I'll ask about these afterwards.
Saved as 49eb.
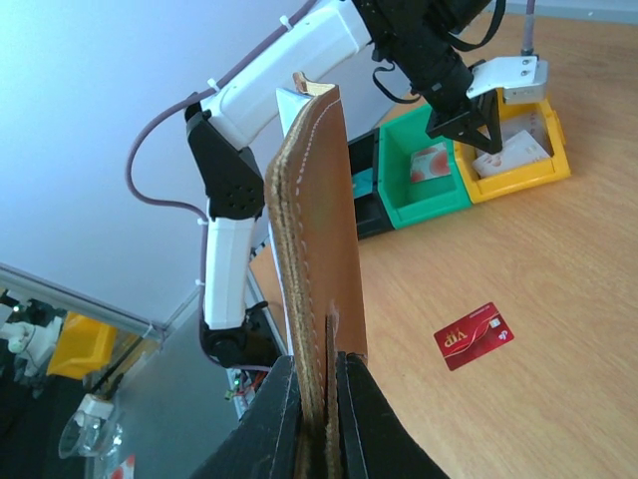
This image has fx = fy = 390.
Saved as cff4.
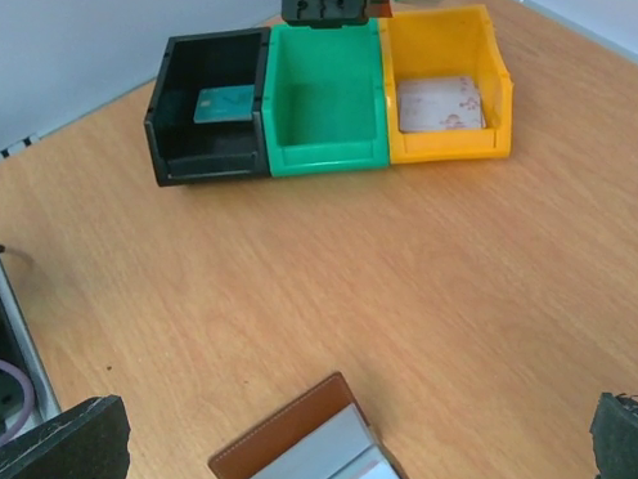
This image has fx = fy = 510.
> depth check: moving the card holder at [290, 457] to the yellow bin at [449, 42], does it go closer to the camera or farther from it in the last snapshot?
farther
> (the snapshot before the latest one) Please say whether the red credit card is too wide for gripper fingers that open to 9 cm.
No.
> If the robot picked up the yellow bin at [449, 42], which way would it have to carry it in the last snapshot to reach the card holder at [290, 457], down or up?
down
